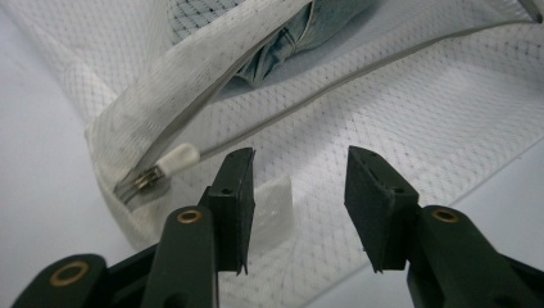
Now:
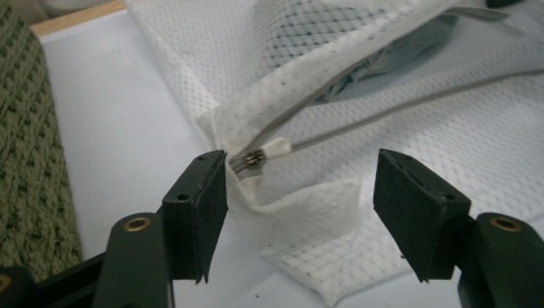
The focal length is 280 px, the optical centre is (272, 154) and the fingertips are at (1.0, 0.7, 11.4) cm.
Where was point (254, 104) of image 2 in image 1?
[134, 110]
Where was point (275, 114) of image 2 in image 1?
[168, 118]
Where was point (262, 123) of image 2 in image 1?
[152, 132]
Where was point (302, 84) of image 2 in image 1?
[195, 74]
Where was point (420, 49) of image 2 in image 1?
[349, 17]
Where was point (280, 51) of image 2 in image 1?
[181, 36]
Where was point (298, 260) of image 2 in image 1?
[232, 284]
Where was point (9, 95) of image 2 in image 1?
out of view
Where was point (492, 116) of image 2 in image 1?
[426, 83]
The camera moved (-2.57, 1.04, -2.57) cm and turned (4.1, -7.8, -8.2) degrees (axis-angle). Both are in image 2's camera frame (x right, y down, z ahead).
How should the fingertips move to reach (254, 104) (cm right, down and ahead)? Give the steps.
In image 1: (134, 110)
Lens distortion: small
Without the rotation = (134, 110) rotated by (-4.1, 7.8, 8.2) degrees = (185, 117)
Disparity in x = 185 - 254 = -69 px
Pixels from centre = 185 - 272 = -87 px
Depth = (focal length * move right - pixels from centre * move ahead) / disparity = (280 * (-2.57) - (-87) * (-2.57)) / (-69) = (-719.6 - 223.59) / (-69) = -943.19 / (-69) = 13.7 cm
Right of the camera = (x - centre x) * depth / focal length = (254 - 272) * 13.7 / 280 = -0.9 cm
Down from the camera = (y - centre y) * depth / focal length = (104 - 154) * 13.7 / 280 = -2.4 cm
From the fingertips = (right, down, depth) - fingertips = (-0.9, -2.4, 13.7) - (1.0, 0.7, 11.4) = (-1.9, -3.1, 2.3) cm
Between the fingers? no
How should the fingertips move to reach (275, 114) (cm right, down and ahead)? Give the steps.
In image 1: (168, 118)
Lens distortion: small
Without the rotation = (168, 118) rotated by (-4.1, 7.8, 8.2) degrees = (214, 128)
Disparity in x = 214 - 275 = -61 px
Pixels from centre = 214 - 272 = -58 px
Depth = (focal length * move right - pixels from centre * move ahead) / disparity = (280 * (-2.57) - (-58) * (-2.57)) / (-61) = (-719.6 - 149.06) / (-61) = -868.66 / (-61) = 14.2 cm
Right of the camera = (x - centre x) * depth / focal length = (275 - 272) * 14.2 / 280 = 0.2 cm
Down from the camera = (y - centre y) * depth / focal length = (114 - 154) * 14.2 / 280 = -2.0 cm
From the fingertips = (right, down, depth) - fingertips = (0.2, -2.0, 14.2) - (1.0, 0.7, 11.4) = (-0.8, -2.7, 2.8) cm
Between the fingers? no
